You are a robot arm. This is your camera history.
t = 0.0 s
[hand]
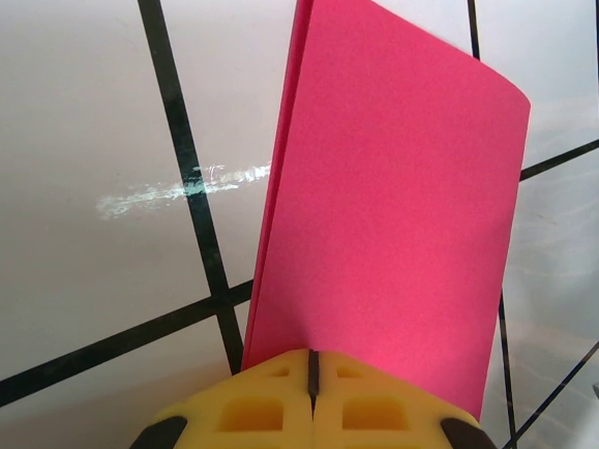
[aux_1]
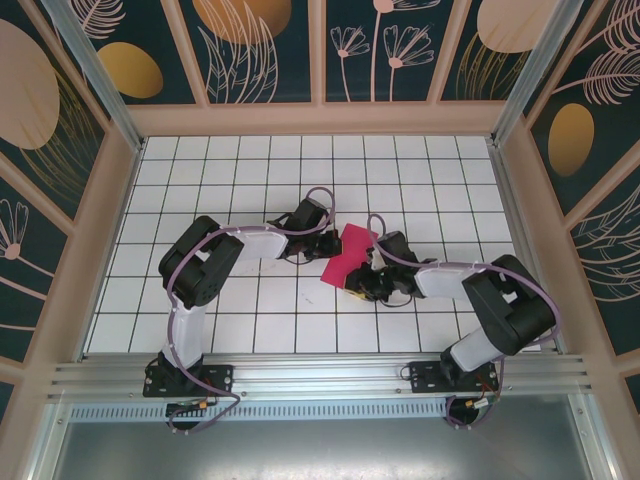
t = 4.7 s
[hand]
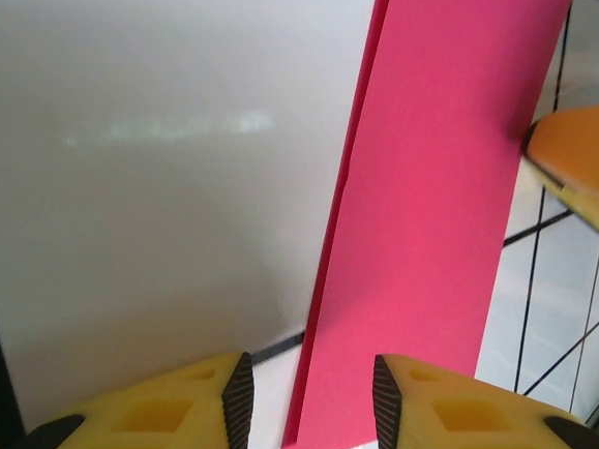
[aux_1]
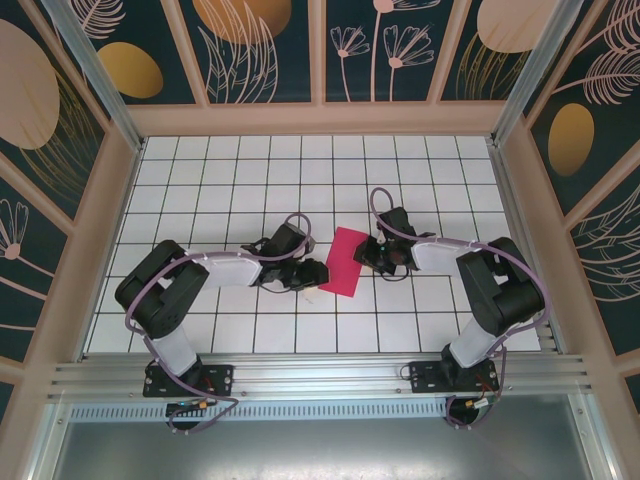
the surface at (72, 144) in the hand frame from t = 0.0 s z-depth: 7 cm
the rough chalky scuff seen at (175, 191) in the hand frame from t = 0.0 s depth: 8 cm
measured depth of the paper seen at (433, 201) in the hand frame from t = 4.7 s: 13 cm
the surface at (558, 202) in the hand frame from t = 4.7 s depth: 19 cm
